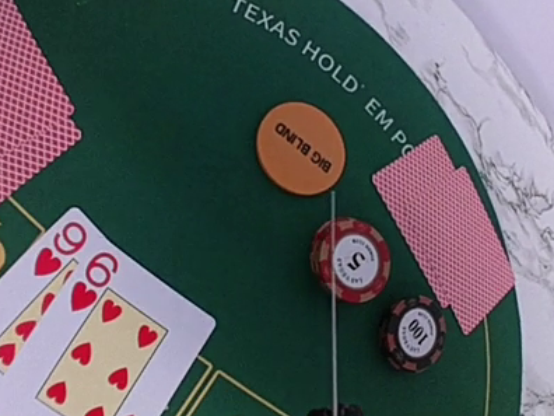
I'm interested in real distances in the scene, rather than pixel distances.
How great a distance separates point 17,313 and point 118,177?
7.2cm

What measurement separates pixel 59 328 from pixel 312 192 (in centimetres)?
13.4

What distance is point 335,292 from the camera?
22.1 centimetres

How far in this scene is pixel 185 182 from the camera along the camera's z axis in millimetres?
215

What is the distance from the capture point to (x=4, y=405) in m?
0.163

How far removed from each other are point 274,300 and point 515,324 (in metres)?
0.174

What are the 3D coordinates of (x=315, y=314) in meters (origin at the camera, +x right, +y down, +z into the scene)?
(0.018, 0.051, 0.229)

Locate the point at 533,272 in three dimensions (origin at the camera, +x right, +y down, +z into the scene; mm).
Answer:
(182, 48, 308)

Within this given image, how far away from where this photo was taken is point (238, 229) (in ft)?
0.727

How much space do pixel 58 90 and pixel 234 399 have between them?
0.517 feet

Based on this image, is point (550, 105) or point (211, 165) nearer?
point (211, 165)

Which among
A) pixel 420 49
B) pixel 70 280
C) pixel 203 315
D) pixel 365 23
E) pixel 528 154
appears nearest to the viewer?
pixel 70 280

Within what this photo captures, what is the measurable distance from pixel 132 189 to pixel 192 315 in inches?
2.36

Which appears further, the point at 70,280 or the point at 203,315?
the point at 203,315

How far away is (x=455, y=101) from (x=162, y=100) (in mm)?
197

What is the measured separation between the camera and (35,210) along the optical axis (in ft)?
0.606

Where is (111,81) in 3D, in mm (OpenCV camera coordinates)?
(-77, -57, 209)

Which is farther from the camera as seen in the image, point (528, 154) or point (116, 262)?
point (528, 154)

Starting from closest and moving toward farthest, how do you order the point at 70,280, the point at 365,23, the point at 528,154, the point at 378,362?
1. the point at 70,280
2. the point at 378,362
3. the point at 365,23
4. the point at 528,154

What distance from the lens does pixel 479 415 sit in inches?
10.18

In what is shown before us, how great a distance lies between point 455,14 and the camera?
0.331 metres

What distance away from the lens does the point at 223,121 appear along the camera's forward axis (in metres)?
0.229

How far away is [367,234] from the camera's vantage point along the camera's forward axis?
23.4cm
